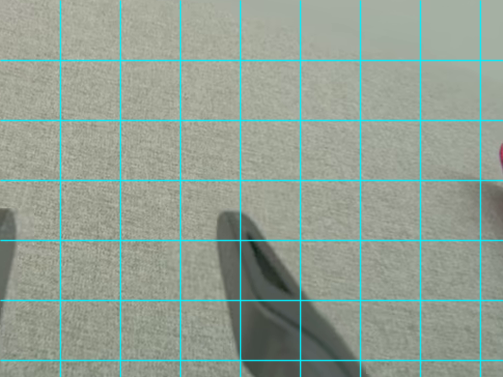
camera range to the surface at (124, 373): 0.161 m
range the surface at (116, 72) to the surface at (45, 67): 0.040 m
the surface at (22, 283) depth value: 0.164 m
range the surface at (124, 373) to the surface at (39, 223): 0.066 m
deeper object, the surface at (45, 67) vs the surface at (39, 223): the surface at (45, 67)
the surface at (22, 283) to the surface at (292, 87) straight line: 0.229 m
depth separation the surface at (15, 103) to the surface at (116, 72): 0.052 m
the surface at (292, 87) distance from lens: 0.343 m
